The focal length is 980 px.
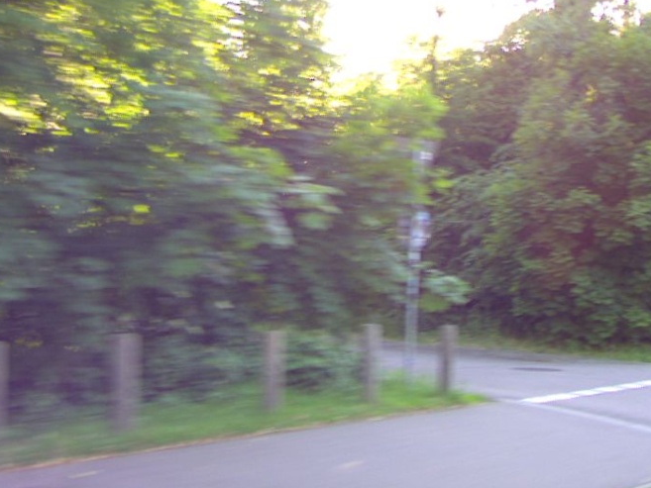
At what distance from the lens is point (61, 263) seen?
890 centimetres

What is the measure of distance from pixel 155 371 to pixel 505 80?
23.0 m

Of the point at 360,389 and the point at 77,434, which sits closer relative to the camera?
the point at 77,434

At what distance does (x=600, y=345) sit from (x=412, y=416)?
1160 centimetres

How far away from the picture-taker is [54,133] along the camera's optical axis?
8.68 meters

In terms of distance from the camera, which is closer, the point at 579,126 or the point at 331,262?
the point at 331,262

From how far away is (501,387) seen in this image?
13.1 meters

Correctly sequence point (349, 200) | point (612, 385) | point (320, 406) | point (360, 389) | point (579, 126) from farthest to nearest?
point (579, 126), point (612, 385), point (349, 200), point (360, 389), point (320, 406)

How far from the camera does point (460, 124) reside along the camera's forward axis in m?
30.8

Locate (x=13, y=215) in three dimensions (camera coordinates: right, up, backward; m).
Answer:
(-2.81, 0.26, -8.59)

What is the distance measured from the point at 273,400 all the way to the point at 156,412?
1.24 meters

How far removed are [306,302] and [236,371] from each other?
6.57 feet

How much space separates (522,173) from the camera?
21.4 metres

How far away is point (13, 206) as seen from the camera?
8676 millimetres

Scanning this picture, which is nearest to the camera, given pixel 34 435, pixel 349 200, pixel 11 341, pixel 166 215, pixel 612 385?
pixel 34 435

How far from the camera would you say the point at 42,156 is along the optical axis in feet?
26.3

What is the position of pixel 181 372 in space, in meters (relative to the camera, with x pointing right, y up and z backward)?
(-1.55, -1.33, -10.48)

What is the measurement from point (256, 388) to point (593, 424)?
3.41 metres

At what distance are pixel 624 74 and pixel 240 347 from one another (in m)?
13.0

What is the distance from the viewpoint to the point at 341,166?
1286 centimetres

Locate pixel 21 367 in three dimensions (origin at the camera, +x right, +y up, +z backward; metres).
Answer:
(-2.97, -1.16, -9.26)

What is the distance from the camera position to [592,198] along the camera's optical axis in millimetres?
20864
